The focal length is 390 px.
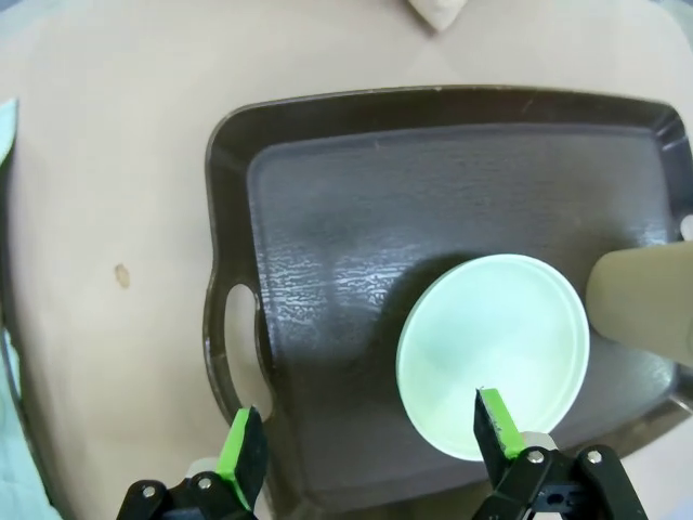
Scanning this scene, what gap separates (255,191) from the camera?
224 mm

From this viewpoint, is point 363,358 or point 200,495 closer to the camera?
point 200,495

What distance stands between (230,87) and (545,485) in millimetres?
251

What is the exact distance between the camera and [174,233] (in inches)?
8.55

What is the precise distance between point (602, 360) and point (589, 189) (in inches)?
5.63

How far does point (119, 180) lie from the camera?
209 mm

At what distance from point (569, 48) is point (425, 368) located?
12.18 inches

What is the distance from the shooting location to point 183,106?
21.5 centimetres

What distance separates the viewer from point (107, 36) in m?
0.201

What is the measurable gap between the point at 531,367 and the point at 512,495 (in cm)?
17.1

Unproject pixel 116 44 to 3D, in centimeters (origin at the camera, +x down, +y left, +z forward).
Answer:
(-15.0, 15.1, 20.3)

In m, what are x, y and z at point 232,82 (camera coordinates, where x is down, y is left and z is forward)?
(-0.116, 0.068, 0.221)

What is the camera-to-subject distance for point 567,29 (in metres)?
0.276

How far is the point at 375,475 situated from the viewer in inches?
9.60

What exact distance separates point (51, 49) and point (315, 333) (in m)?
0.276

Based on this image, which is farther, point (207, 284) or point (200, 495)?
point (207, 284)

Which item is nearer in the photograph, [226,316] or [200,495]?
[200,495]

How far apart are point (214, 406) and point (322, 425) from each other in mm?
68

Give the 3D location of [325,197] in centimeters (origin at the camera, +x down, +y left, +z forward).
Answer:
(-4.2, 0.9, 23.3)

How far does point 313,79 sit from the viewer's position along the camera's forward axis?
23.1cm

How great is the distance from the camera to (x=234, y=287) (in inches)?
8.76
